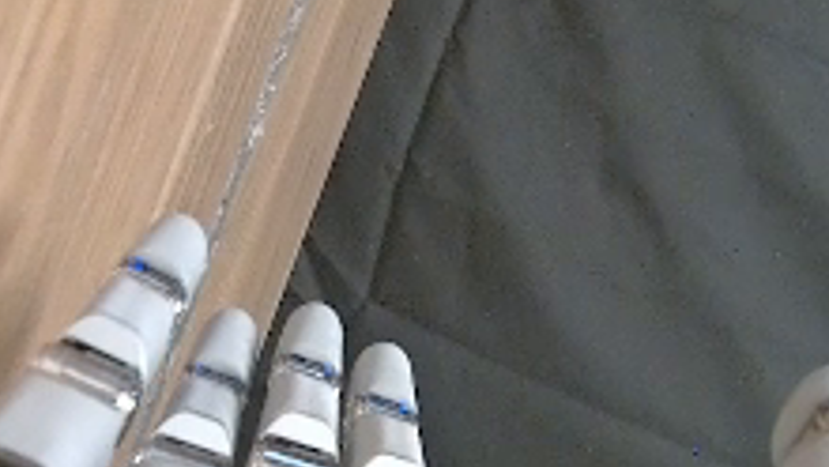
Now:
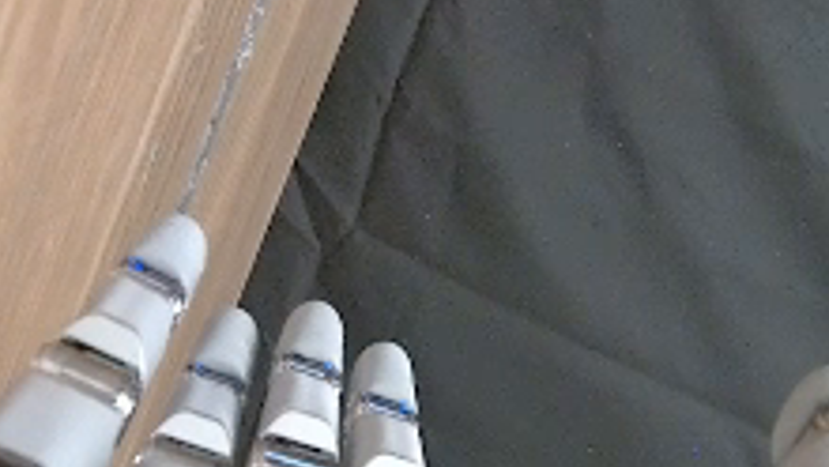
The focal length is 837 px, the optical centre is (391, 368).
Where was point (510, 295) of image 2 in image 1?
[530, 364]
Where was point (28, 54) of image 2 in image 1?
[27, 143]
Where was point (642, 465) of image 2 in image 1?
out of view
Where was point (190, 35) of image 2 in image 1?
[200, 115]
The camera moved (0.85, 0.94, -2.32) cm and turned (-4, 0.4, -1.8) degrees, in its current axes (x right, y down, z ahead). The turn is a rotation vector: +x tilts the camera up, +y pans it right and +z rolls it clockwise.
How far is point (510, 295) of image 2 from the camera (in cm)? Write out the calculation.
In image 1: (530, 364)
Lens distortion: small
Without the rotation = (530, 364) rotated by (4, -0.4, 1.8) degrees = (525, 310)
Shift in x = 525 − 510 = 15 px
Pixels from centre = 525 − 391 = 134 px
Depth = (focal length × move right − pixels from centre × move ahead) ÷ shift = (837 × 0.85 − 134 × (-2.32)) ÷ 15 = (711.45 − (-310.88)) ÷ 15 = 1022.33 ÷ 15 = 68.2 cm
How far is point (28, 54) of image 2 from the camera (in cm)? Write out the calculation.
In image 1: (27, 143)
Lens distortion: small, but non-square pixels can throw off triangulation
Depth ≈ 21.0 cm
